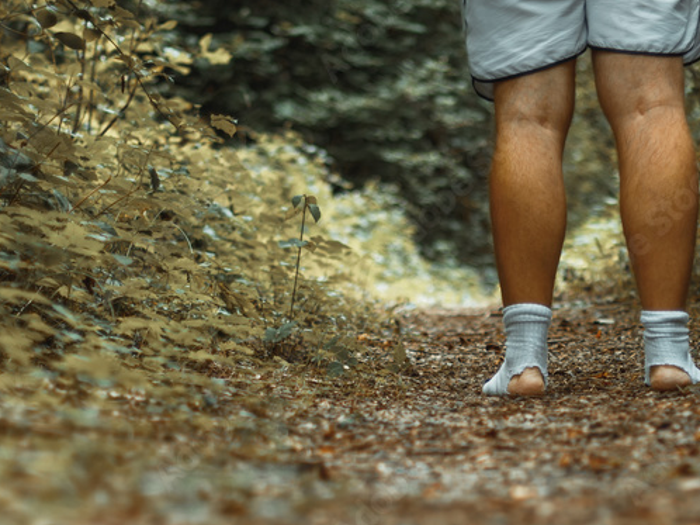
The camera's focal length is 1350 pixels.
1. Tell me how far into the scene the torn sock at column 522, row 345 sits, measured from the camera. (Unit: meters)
2.10 m.
